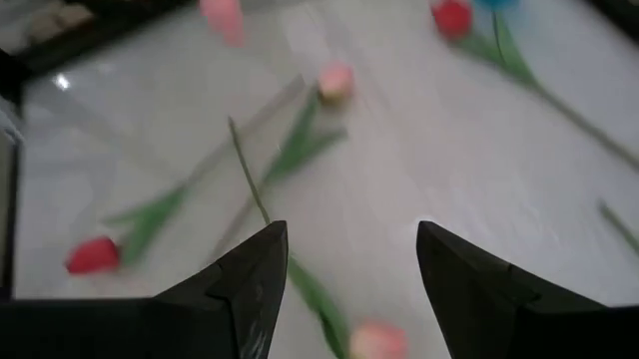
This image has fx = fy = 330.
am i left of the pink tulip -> yes
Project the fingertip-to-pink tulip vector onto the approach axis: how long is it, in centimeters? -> 9
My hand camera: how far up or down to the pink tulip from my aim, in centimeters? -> 14 down
